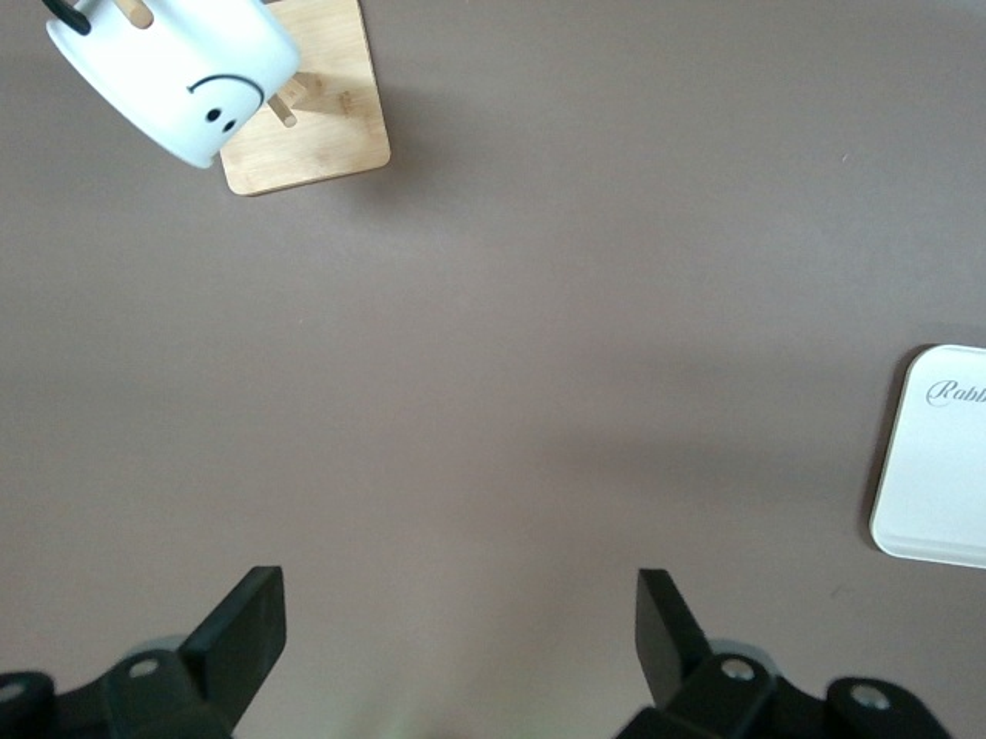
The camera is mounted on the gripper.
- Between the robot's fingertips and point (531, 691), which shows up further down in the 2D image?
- point (531, 691)
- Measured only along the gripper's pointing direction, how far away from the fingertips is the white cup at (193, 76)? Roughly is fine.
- approximately 15 centimetres
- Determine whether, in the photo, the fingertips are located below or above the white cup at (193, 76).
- below
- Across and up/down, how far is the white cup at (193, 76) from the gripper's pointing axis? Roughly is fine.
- left: 14 centimetres, up: 20 centimetres
